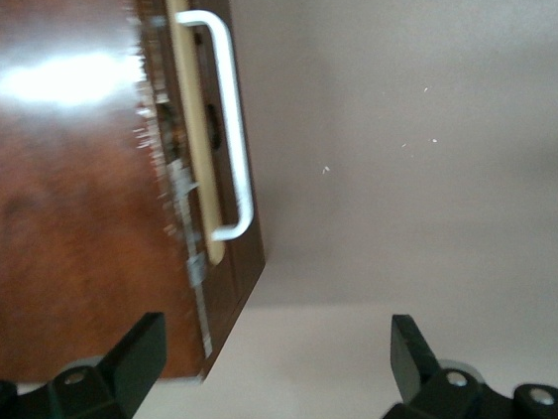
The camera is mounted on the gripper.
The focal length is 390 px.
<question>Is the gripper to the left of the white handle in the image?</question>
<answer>nope</answer>
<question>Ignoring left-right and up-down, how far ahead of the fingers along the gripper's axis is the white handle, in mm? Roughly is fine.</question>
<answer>Along the gripper's pointing direction, the white handle lies ahead of the fingertips by 119 millimeters.</answer>
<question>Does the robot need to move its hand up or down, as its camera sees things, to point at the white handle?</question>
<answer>In the camera picture, the jaws need to travel toward the white handle by going up.</answer>
